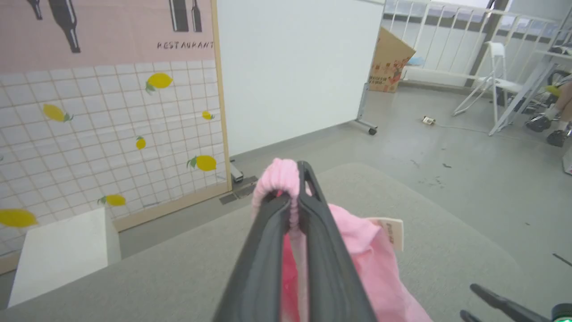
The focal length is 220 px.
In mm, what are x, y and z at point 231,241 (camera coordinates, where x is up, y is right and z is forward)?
(-176, -105, 431)

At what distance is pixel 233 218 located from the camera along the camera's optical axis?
0.488 meters

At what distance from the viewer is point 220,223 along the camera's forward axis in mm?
472

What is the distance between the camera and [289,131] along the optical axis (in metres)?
1.424

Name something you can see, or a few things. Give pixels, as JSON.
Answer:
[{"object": "small white tag", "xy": [393, 232]}]

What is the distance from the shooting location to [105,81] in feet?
1.990

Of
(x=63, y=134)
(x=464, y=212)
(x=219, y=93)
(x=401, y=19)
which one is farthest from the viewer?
(x=401, y=19)

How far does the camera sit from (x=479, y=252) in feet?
1.474

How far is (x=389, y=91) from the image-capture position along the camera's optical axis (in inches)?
109.90

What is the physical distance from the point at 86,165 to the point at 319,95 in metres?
1.225

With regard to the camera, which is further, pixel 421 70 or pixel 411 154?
pixel 421 70

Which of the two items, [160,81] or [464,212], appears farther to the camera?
[464,212]

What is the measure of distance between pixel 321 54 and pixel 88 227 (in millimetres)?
1329

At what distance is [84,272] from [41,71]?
533 millimetres

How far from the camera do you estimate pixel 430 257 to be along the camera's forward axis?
42.5 cm

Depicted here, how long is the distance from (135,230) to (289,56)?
1.082 meters

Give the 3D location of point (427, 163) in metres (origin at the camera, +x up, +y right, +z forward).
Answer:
(-0.072, 0.986, 1.483)

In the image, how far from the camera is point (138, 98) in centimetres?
67.6
